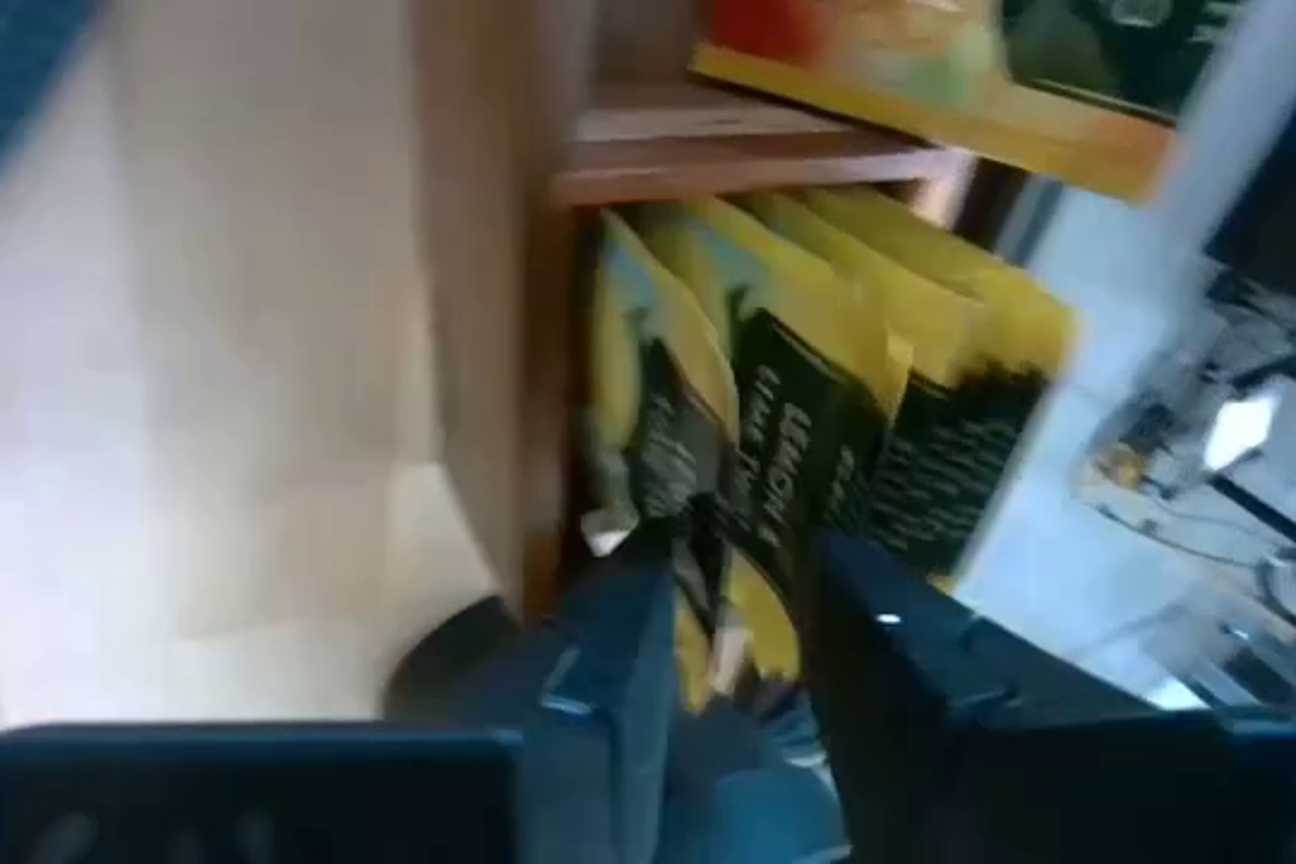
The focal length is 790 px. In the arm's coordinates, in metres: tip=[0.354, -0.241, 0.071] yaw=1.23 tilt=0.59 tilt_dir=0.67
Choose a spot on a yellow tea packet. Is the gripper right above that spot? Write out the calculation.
Yellow tea packet: pixel (726, 382)
Going straight down, the gripper lands at: (749, 563)
Offset right in the image ≈ -0.001 m
Offset up in the image ≈ 0.027 m
Image right, in the arm's axes = (cos(yaw), sin(yaw)) = (cos(1.23), sin(1.23)) = (0.334, 0.942)
Image up, in the arm's axes = (-sin(yaw), cos(yaw)) = (-0.942, 0.334)
Move = offset right × image right + offset up × image up = -0.001 × (0.334, 0.942) + 0.027 × (-0.942, 0.334) = (-0.026, 0.008) m
Target = tip + move = (0.354, -0.241) + (-0.026, 0.008) = (0.328, -0.233) m
Distance to move = √((-0.026)² + 0.008²) = 0.027 m
Lined up (within 0.02 m)? 0.027 ≥ 0.02, so no
